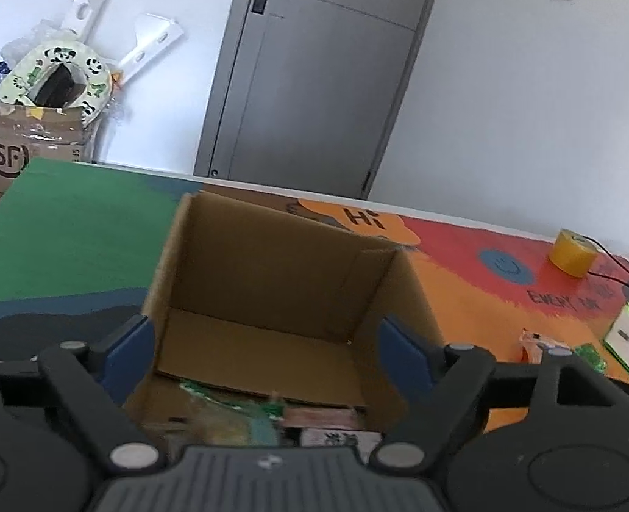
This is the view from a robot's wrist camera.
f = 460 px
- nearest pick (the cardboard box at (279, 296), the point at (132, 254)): The cardboard box at (279, 296).
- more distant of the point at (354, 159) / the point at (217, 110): The point at (354, 159).
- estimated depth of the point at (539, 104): 48.3 in.
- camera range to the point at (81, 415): 2.7 in.
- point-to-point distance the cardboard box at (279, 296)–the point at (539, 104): 49.2 in.
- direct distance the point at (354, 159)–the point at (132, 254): 73.6 in.
